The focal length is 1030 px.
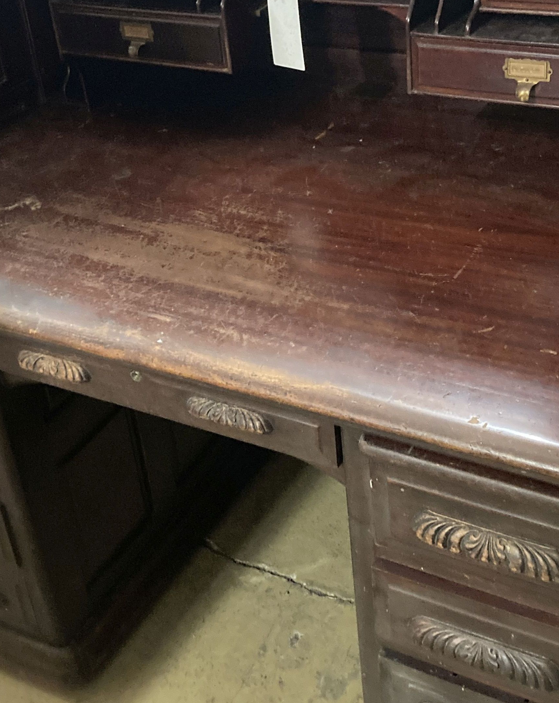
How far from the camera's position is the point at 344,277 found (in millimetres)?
1279

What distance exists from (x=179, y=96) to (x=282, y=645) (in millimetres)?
1020

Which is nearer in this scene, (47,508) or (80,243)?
(80,243)

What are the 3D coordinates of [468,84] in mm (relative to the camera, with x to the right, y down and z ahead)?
(262, -372, 1417)

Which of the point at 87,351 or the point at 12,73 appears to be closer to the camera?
the point at 87,351

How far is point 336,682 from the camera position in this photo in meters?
1.84

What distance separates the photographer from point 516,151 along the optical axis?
1.52 m

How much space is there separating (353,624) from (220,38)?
1088 mm

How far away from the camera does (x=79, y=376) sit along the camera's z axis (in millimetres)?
1325

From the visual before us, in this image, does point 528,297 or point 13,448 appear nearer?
point 528,297

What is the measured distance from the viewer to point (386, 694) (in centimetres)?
139

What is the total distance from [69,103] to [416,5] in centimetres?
72

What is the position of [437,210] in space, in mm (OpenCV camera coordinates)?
(216, -193, 1397)

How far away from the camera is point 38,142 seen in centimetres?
172

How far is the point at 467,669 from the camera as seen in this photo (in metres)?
1.28

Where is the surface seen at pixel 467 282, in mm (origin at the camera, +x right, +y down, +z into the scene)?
(227, -83, 1237)

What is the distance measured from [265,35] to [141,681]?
115 cm

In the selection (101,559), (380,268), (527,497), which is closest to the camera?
(527,497)

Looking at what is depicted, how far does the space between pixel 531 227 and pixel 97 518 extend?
3.09ft

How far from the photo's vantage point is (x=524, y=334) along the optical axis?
1.14 metres

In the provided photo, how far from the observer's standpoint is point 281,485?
7.50ft

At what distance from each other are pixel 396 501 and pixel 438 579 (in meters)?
0.12

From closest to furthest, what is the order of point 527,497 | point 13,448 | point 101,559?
1. point 527,497
2. point 13,448
3. point 101,559
